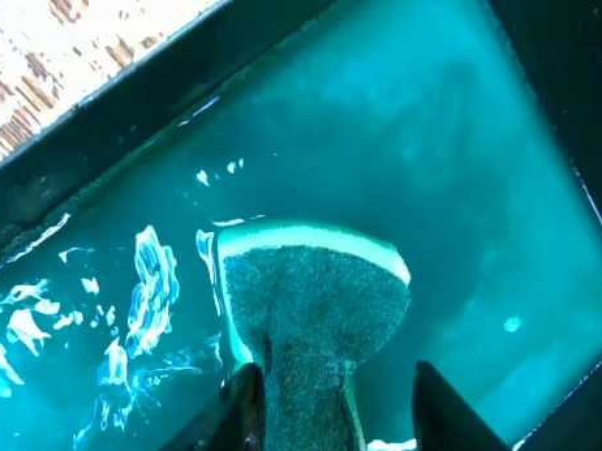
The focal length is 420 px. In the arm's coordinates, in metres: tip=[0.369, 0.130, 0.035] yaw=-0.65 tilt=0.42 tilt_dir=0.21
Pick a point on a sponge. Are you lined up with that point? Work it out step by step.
Sponge: at (314, 279)
Going straight down, the gripper lands at: (315, 351)
Offset right in the image ~ -0.001 m
Offset up in the image ~ 0.019 m
Image right, in the arm's axes = (cos(yaw), sin(yaw)) = (cos(-0.65), sin(-0.65)) = (0.796, -0.605)
Image up, in the arm's axes = (-sin(yaw), cos(yaw)) = (0.605, 0.796)
Move = offset right * image right + offset up * image up = -0.001 * (0.796, -0.605) + 0.019 * (0.605, 0.796) = (0.011, 0.016) m
Goal = tip + move = (0.369, 0.130) + (0.011, 0.016) = (0.380, 0.146) m
Distance to move = sqrt(0.011**2 + 0.016**2) = 0.019 m
Lined up (within 0.02 m)? 0.019 < 0.02, so yes
